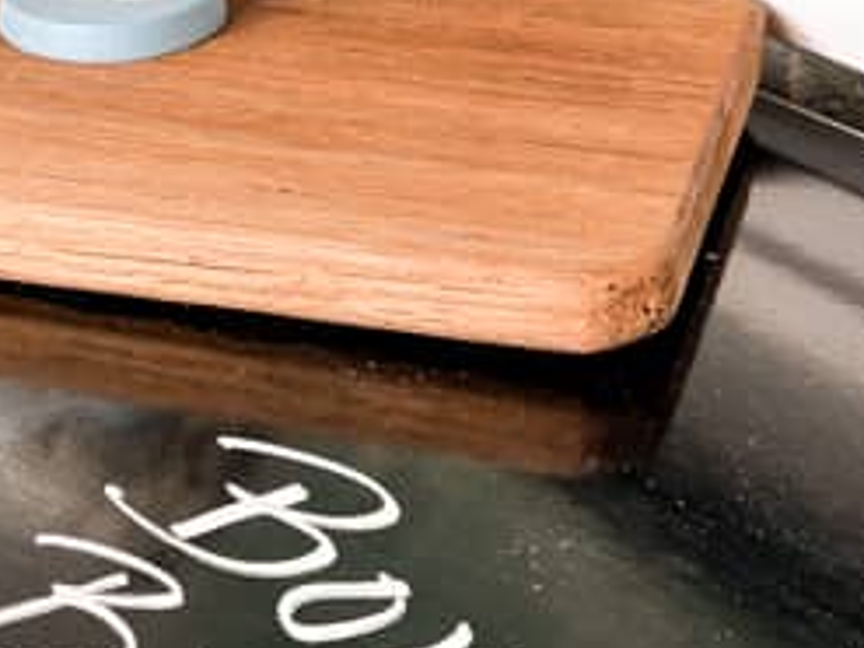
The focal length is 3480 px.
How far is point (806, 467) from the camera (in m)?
0.733
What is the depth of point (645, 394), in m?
0.762
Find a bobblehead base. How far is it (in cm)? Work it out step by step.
Pixel: (113, 12)
Edge pixels: (1, 19), (229, 8)
Size in the image = sqrt((229 - 1)^2 + (19 - 8)^2) = 228 px
Actual size: about 5.8 cm
Depth = focal length * actual size / size in the image = 3480 * 5.8 / 228 = 88.5 cm
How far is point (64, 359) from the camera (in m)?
0.782
